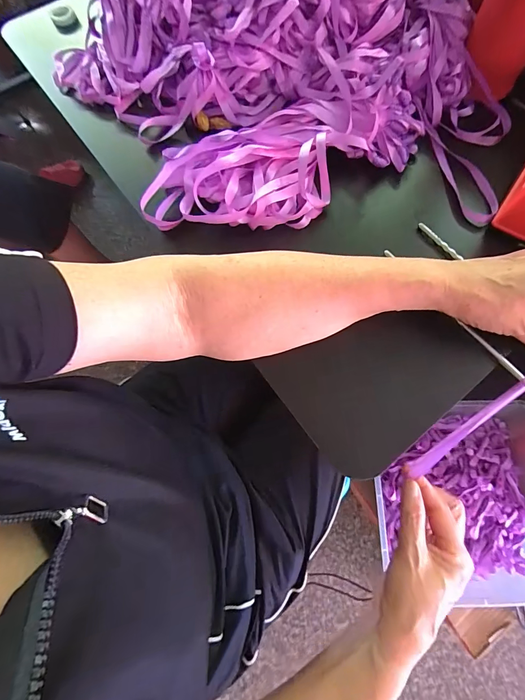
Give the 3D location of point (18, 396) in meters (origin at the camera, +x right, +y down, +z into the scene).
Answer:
(-0.146, 0.025, 0.233)

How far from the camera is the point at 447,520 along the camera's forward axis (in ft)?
0.95

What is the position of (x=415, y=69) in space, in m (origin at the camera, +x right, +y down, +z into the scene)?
(0.174, -0.319, 0.331)

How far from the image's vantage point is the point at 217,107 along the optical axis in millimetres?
393

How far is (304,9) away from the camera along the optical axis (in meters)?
0.33

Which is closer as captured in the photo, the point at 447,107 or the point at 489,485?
the point at 447,107

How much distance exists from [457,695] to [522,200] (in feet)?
3.67

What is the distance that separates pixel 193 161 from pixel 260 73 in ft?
0.46

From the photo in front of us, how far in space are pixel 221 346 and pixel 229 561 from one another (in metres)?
0.25

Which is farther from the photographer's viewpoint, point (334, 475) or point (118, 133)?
point (334, 475)

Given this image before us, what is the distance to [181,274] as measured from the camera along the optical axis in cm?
26.9

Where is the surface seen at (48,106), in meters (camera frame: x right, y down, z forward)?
(-1.030, -1.222, 1.688)

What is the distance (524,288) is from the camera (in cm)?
23.3

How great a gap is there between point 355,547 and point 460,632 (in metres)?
0.32

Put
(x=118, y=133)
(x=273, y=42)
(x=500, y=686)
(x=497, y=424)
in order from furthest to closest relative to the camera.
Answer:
1. (x=500, y=686)
2. (x=497, y=424)
3. (x=118, y=133)
4. (x=273, y=42)

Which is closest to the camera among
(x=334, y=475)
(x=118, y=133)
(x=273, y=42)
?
(x=273, y=42)

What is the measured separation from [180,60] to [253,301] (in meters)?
0.35

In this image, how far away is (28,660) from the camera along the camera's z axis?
0.15m

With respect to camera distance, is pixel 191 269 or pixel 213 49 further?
pixel 213 49

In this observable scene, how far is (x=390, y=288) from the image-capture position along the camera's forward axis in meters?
0.25

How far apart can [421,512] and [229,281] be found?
24.8cm

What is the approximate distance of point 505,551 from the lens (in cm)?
59.4

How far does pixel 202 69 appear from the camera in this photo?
367 millimetres
